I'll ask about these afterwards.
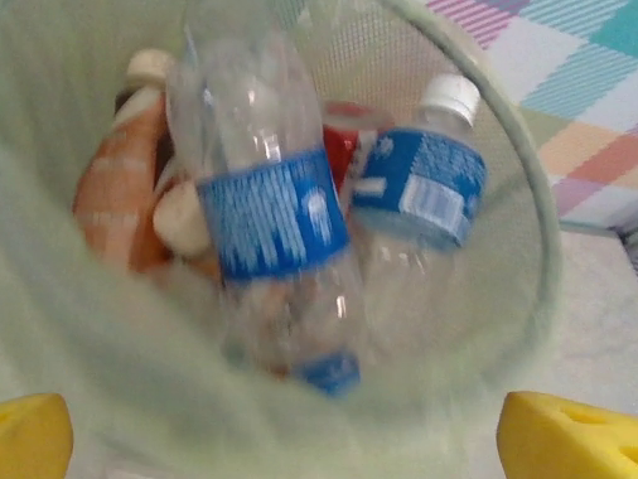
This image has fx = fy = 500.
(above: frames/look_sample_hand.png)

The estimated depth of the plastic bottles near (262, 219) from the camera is 18 cm.
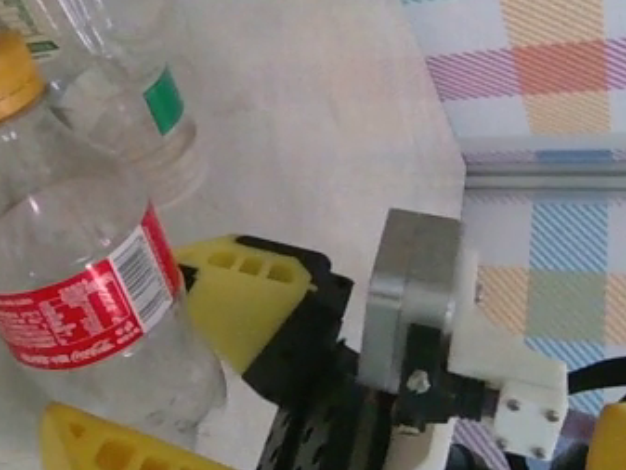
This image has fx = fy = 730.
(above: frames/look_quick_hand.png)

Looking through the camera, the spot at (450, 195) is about 86 cm away.
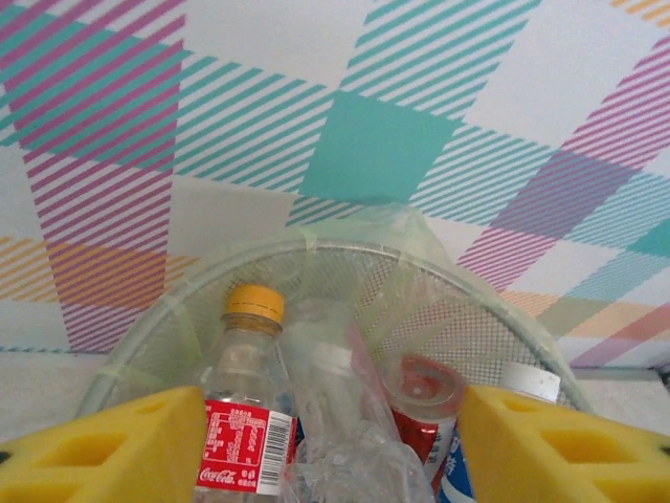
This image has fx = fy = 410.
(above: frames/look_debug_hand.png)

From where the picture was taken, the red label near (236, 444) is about 16 cm away.
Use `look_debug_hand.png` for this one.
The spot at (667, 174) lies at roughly 34 cm from the camera.
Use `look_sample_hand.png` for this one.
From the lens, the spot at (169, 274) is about 23 cm away.
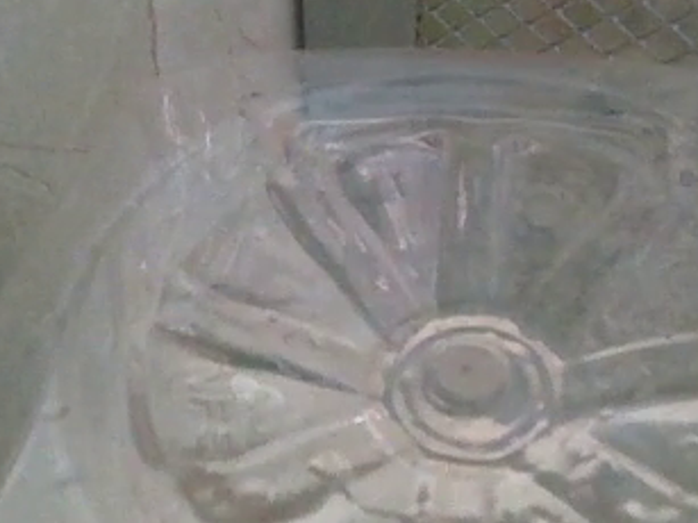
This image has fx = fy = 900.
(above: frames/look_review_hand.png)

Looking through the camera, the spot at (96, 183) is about 9 cm away.
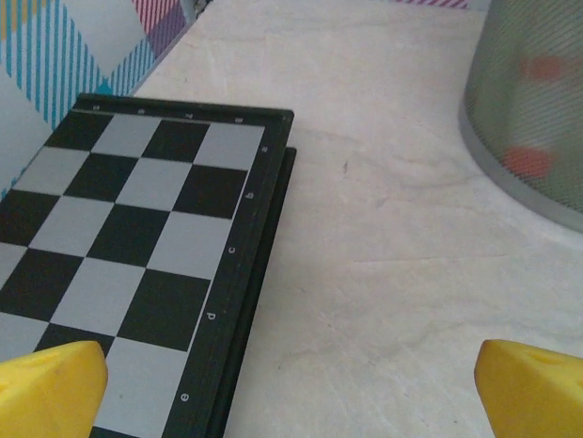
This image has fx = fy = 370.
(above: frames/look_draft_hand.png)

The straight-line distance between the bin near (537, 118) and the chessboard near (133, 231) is 25 cm.
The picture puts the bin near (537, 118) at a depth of 22 cm.
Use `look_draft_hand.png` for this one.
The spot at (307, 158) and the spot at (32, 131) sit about 25 cm from each other.
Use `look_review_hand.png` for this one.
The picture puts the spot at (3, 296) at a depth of 8 cm.
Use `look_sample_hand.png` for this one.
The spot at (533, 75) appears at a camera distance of 50 cm.
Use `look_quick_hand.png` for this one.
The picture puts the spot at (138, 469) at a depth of 20 cm.
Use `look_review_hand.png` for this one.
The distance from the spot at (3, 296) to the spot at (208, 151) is 2 cm.
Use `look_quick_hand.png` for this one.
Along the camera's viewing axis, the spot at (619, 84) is 78 cm out.
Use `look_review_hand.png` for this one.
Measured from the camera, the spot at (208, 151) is 9 cm away.
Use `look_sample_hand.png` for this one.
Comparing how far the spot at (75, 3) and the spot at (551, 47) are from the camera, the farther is the spot at (551, 47).
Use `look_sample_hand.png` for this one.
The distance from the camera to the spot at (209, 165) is 19 cm.
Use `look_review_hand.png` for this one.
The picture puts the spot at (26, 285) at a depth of 8 cm.
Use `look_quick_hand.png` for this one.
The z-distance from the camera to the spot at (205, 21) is 36 cm.
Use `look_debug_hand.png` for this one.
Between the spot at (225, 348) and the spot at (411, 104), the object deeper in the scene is the spot at (411, 104).
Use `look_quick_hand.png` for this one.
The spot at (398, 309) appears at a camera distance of 19 cm.
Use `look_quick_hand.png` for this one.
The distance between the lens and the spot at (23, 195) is 20 cm.
